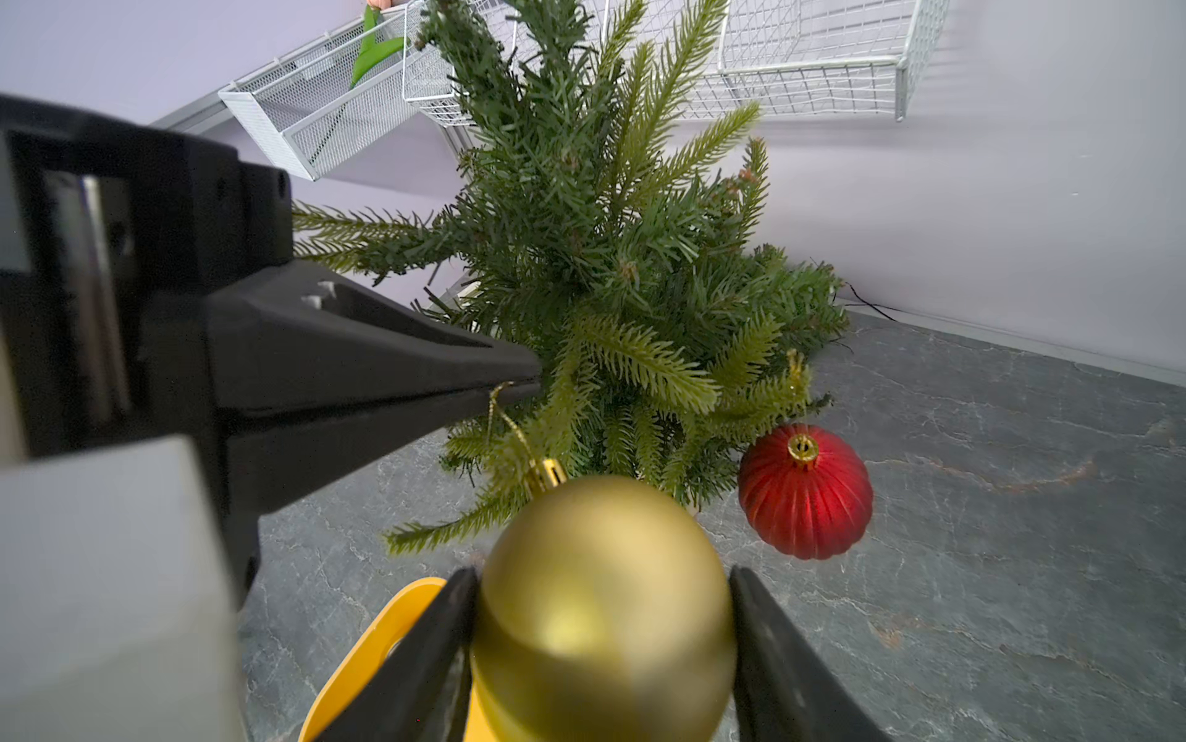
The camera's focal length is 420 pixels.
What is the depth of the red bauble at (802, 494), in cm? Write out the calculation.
Actual size ≈ 5.3 cm
Endpoints: (756, 531), (855, 453)
Size in pixels = sqrt((855 - 756)^2 + (531 - 453)^2) = 126 px
Depth = focal length * actual size / size in pixels = 420 * 5.3 / 126 = 17.7 cm
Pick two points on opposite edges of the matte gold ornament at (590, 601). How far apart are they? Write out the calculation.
Actual size ≈ 4.8 cm
Endpoints: (479, 601), (730, 601)
Size in pixels = 730 - 479 = 251 px
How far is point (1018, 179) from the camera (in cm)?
34.1
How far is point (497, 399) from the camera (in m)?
0.120
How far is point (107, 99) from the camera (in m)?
0.497
